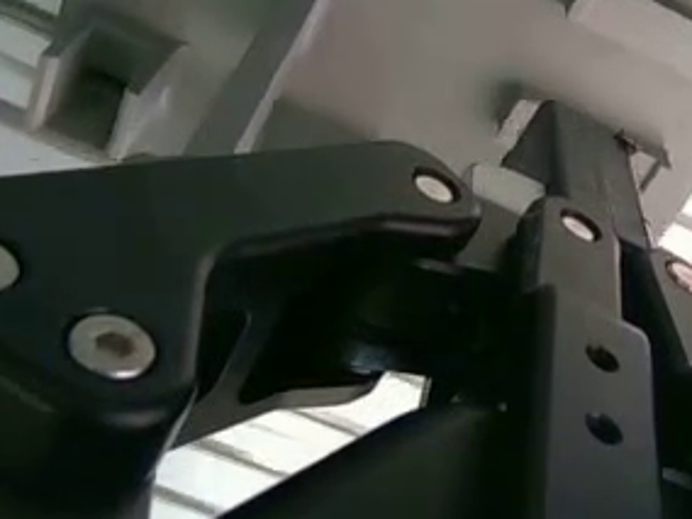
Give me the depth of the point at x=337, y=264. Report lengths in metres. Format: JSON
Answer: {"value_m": 0.111}
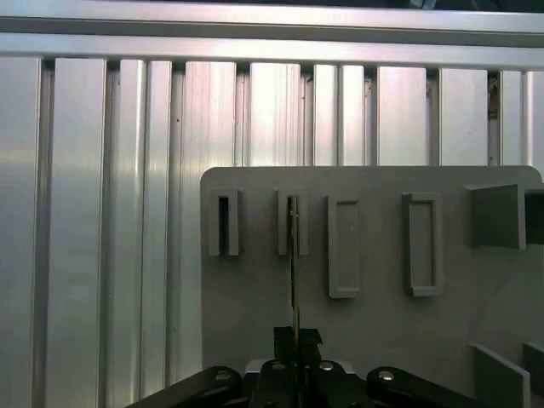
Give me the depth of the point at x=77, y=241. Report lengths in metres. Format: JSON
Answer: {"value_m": 0.202}
